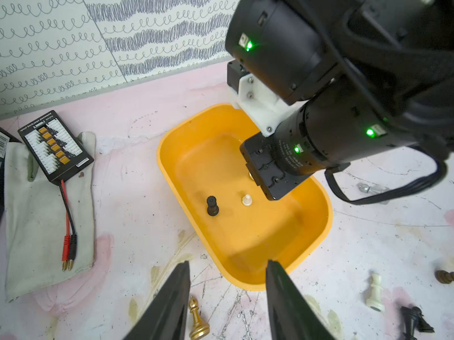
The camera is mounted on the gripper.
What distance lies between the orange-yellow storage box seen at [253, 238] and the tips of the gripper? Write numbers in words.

Twenty centimetres.

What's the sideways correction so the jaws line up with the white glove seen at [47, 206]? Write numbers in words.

Twenty-eight centimetres to the left.

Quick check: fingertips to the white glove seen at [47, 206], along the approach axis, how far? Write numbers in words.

Eighteen centimetres.

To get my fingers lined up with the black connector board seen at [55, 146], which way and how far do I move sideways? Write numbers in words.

Thirty centimetres to the left.

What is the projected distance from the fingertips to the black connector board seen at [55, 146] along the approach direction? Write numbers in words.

Twenty-five centimetres.

